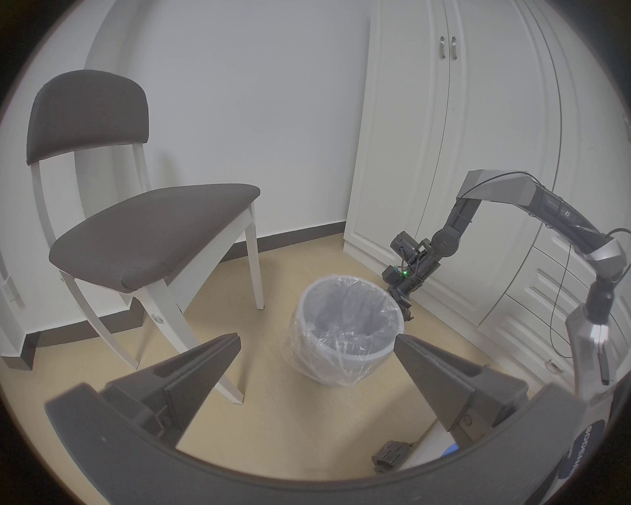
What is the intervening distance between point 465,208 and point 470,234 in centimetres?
26.9

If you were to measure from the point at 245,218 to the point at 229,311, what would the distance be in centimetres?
39.2

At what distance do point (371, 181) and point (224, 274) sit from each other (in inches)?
32.39

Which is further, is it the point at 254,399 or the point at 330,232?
the point at 330,232

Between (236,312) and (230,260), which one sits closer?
(236,312)

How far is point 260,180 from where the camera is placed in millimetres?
762

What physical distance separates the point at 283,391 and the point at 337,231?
3.427 feet

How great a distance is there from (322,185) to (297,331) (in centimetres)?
88.2

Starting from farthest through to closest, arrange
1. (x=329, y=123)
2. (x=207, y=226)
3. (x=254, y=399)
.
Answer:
1. (x=329, y=123)
2. (x=254, y=399)
3. (x=207, y=226)

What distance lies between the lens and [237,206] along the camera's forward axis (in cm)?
27.4

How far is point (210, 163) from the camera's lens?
59.2 centimetres

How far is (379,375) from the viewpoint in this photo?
0.421 metres

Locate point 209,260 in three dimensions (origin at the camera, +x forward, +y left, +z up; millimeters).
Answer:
(231, 158, -11)

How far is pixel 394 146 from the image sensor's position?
0.590 metres

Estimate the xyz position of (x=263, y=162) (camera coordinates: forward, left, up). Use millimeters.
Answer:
(726, 243, 426)

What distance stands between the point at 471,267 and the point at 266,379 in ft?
2.480

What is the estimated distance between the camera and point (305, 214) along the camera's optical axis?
1013 mm

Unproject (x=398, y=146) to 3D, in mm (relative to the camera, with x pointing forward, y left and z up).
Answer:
(575, -339, 434)

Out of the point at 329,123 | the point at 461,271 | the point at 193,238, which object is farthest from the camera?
the point at 329,123

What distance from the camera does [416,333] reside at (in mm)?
553

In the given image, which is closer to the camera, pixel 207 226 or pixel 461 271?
pixel 207 226

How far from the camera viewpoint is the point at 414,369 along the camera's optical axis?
0.067 metres

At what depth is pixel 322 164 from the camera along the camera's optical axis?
0.909m
